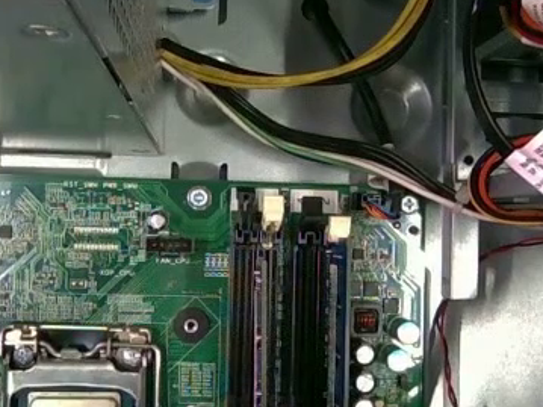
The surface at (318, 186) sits 8.3in from the camera.
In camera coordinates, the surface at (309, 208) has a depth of 8.1in.
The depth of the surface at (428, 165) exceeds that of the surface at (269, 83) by 1.8in.
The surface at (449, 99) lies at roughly 8.9in from the camera.
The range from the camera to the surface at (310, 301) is 7.8in.
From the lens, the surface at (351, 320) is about 8.0in away.
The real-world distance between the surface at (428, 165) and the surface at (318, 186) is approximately 1.8in.
